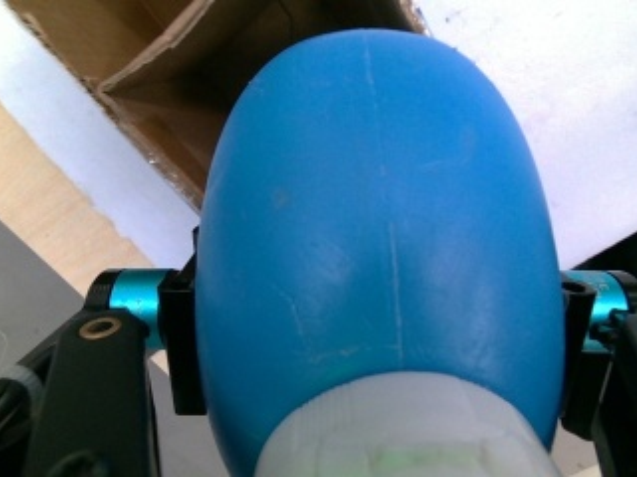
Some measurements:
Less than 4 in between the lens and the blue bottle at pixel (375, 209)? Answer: Yes.
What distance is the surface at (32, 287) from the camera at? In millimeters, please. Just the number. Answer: 1001
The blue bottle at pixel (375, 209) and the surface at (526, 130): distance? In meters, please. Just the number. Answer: 0.292
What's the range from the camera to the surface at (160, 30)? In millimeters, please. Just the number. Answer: 258
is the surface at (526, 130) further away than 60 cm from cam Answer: No.
